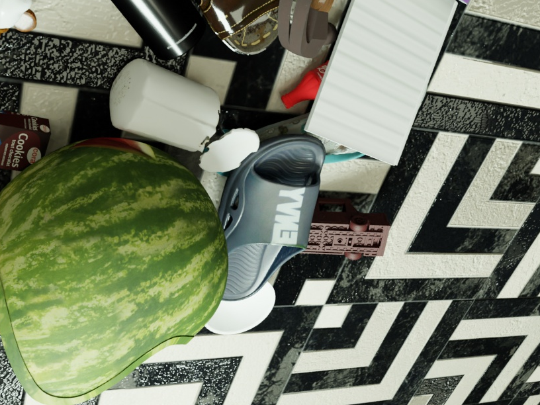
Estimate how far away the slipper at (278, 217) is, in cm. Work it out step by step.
Opposite edges: (280, 135), (245, 298)
True span across the line of sight ≈ 20.3 cm
Apparent span = √((280 − 245)² + (298 − 135)²) = 167 px
Focal length ≈ 610 px
Depth = focal length × true span ÷ apparent span = 610 × 20.3 ÷ 167 = 74.1 cm
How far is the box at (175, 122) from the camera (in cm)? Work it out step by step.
Opposite edges: (112, 82), (256, 151)
True span across the line of sight ≈ 17.2 cm
Apparent span = √((256 − 112)² + (151 − 82)²) = 160 px
Depth = focal length × true span ÷ apparent span = 610 × 17.2 ÷ 160 = 65.6 cm
